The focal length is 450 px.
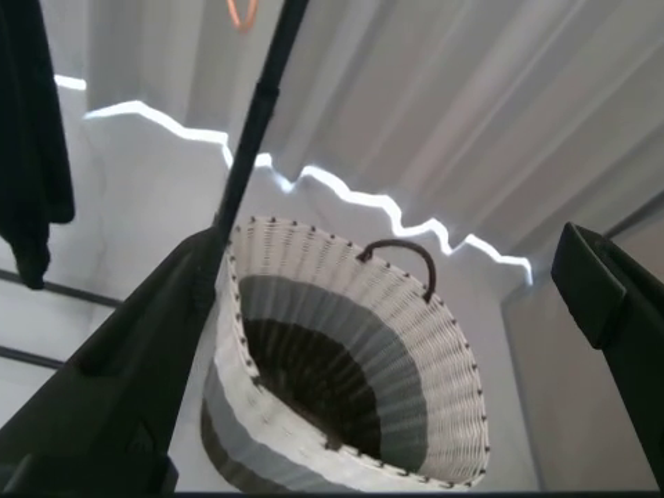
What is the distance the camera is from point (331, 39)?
115.7cm

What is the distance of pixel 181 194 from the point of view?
1285 millimetres

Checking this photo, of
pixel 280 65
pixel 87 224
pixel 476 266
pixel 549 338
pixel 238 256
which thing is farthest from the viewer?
pixel 476 266

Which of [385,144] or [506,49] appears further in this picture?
[385,144]

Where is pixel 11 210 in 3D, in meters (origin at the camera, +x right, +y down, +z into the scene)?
(-0.366, -0.044, 0.524)

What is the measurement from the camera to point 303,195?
1.506 meters

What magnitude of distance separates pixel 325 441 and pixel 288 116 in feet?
3.345

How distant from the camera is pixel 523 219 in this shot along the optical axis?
1602 millimetres

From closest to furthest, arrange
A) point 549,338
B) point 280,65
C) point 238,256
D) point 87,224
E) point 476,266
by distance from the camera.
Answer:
point 280,65
point 238,256
point 87,224
point 549,338
point 476,266

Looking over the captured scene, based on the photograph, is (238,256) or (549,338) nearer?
(238,256)

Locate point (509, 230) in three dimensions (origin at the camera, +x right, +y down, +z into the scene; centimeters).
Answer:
(67.2, -7.1, 165.6)

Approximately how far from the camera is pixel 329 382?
1.028 metres

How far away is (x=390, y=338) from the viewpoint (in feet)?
2.943

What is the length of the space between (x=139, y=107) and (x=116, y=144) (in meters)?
0.165

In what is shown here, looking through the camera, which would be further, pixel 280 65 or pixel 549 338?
pixel 549 338

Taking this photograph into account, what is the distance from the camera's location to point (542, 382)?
51.78 inches

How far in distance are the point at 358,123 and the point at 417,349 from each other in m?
0.776

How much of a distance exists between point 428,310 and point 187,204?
30.85 inches

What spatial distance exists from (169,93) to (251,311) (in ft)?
2.547

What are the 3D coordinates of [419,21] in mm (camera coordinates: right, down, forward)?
(219, -568, 1099)

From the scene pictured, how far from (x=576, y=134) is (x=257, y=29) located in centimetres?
96.1

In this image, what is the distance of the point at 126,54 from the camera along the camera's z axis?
1227 mm

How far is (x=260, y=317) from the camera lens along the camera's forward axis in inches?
37.91
